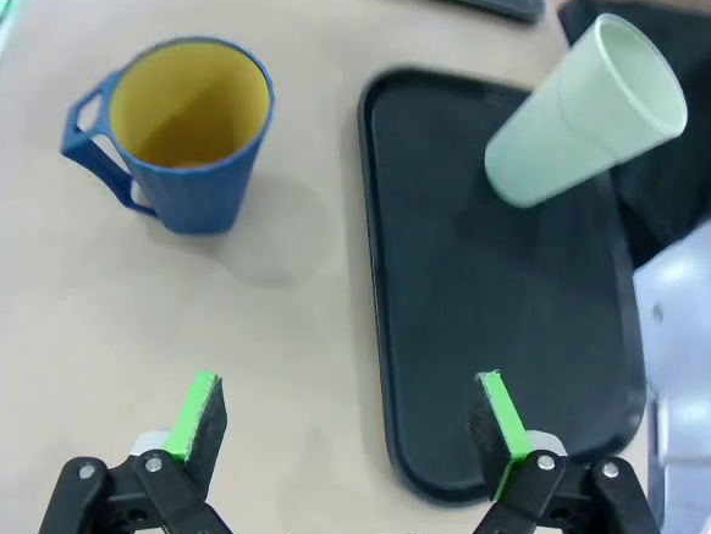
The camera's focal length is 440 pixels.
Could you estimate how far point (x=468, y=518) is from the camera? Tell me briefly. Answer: The distance between the lens and point (x=468, y=518) is 11.3 in.
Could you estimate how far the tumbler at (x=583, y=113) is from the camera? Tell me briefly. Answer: The distance between the lens and the tumbler at (x=583, y=113) is 9.4 in.
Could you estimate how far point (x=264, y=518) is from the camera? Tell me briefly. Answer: The distance between the lens and point (x=264, y=518) is 9.8 in.
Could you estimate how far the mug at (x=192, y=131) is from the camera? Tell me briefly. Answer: The distance between the lens and the mug at (x=192, y=131) is 10.1 in.
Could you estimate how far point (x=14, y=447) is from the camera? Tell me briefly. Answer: The distance between the lens and point (x=14, y=447) is 8.4 in.
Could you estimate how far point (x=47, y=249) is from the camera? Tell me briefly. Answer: The distance between the lens and point (x=47, y=249) is 9.9 in.
